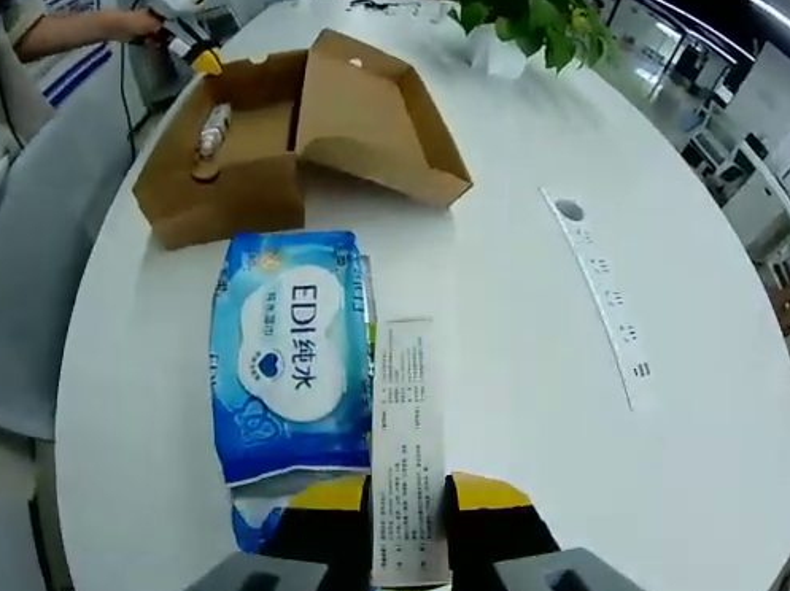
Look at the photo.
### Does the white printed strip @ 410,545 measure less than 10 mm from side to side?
no

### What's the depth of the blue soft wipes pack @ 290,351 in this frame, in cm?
about 20.9 cm

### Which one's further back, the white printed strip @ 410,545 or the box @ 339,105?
the box

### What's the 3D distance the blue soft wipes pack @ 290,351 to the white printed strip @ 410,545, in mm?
about 151 mm

